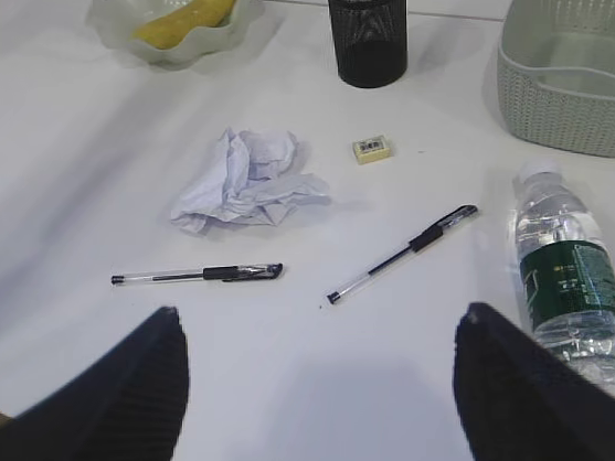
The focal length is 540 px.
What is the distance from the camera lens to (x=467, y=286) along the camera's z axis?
0.43 m

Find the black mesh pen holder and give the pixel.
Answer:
(370, 23)

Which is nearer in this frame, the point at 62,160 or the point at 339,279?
the point at 339,279

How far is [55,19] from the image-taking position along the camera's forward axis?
80.9cm

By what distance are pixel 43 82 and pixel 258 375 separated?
0.52m

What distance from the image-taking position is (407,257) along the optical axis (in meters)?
0.45

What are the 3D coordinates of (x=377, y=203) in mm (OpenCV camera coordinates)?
(64, -25, 492)

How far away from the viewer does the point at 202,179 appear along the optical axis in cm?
48.0

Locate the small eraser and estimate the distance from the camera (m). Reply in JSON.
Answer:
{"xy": [372, 148], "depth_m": 0.521}

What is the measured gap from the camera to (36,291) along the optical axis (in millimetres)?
499

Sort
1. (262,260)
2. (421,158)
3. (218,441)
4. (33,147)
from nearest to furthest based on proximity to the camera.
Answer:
1. (218,441)
2. (262,260)
3. (421,158)
4. (33,147)

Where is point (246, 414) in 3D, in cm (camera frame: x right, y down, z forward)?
(-4.3, 13.1, 39.7)

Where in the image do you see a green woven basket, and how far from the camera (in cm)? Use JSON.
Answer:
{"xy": [585, 73], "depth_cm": 40.7}

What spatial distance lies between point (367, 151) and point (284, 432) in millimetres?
266

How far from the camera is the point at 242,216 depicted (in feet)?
1.59

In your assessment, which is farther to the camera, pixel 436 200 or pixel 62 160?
pixel 62 160

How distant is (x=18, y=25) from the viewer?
2.681 ft

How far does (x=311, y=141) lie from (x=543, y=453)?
49.5 cm

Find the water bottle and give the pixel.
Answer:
(569,277)

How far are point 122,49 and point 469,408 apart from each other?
662 mm

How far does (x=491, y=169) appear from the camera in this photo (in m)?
0.49
